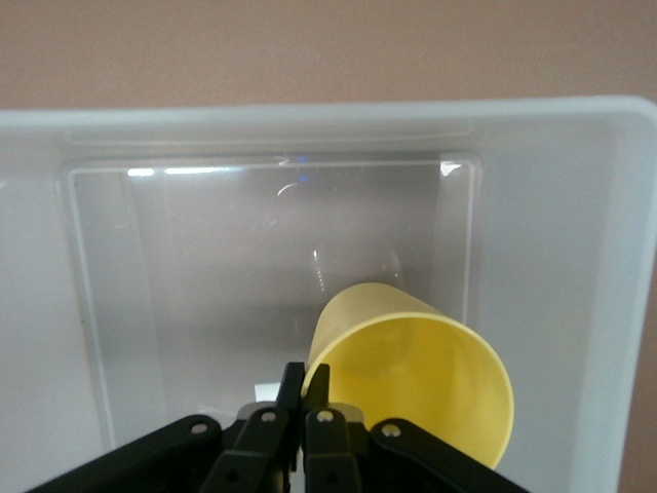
**Who's farther from the camera here, the surface at column 546, row 117 or the surface at column 24, row 386?**
Of the surface at column 546, row 117 and the surface at column 24, row 386, the one sitting further away is the surface at column 24, row 386.

**what is distance of the surface at column 116, row 329 to the camera**
By my estimate, the surface at column 116, row 329 is 21.9cm from the camera.

**Would you say the surface at column 167, row 171 sits under 30cm away from the camera? Return a boolean.**
true

**How far is the surface at column 167, row 171 away from the surface at column 14, row 366?**
Between the surface at column 167, row 171 and the surface at column 14, row 366, the distance is 14.1cm.

**Camera-to-surface at column 14, row 366 range?**
The surface at column 14, row 366 is at a depth of 21.9cm.

